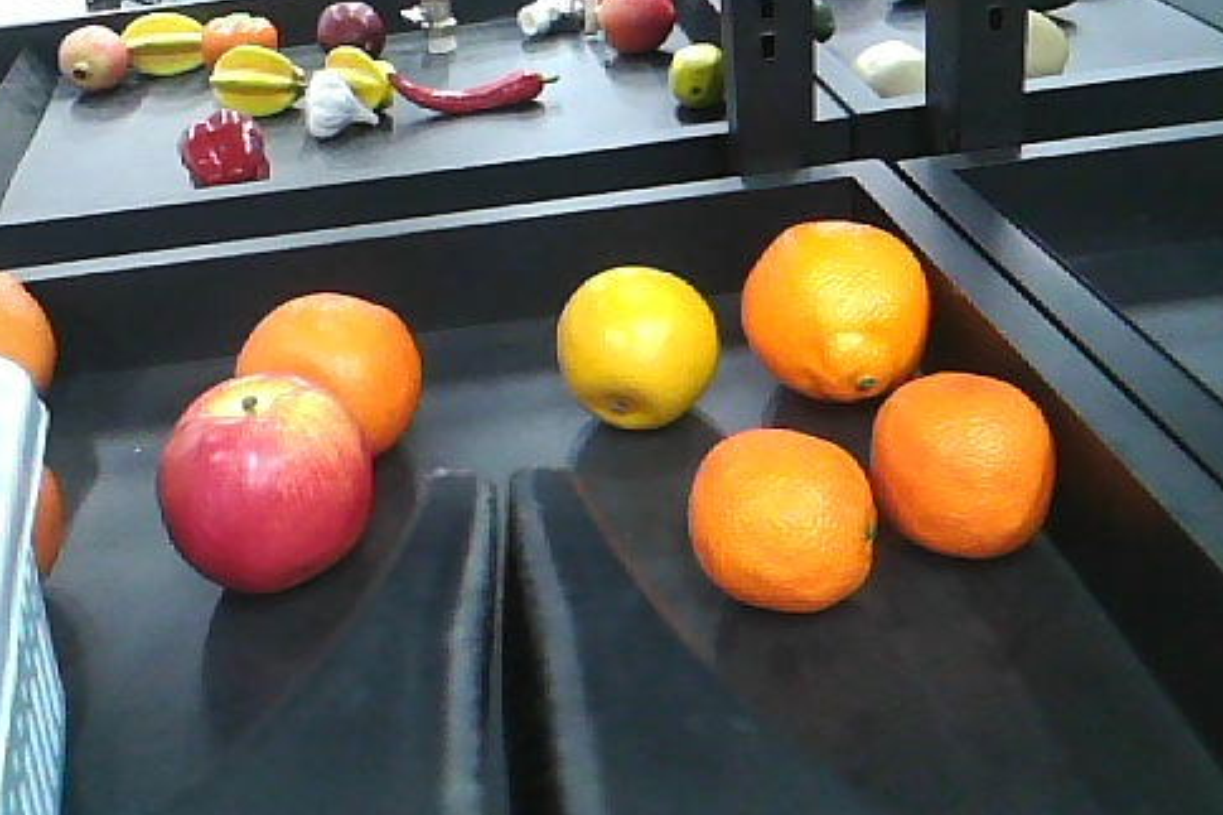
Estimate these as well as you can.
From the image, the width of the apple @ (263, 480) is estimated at 3.7 in.
